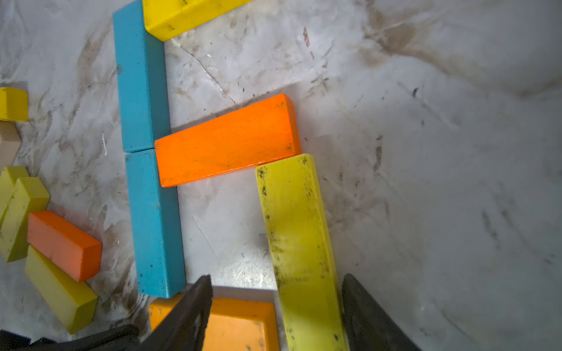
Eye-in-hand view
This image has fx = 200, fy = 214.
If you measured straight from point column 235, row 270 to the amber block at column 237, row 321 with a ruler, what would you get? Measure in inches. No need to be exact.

The 3D distance between point column 235, row 270 and the amber block at column 237, row 321 comes to 1 inch.

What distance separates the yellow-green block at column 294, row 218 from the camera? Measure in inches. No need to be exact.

The distance from the camera to the yellow-green block at column 294, row 218 comes out to 4 inches.

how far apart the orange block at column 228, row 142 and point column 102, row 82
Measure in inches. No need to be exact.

The real-world distance between the orange block at column 228, row 142 and point column 102, row 82 is approximately 6 inches.

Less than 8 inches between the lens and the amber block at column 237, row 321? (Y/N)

Y.

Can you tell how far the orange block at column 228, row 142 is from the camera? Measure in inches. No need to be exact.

The camera sees the orange block at column 228, row 142 at a depth of 4 inches.

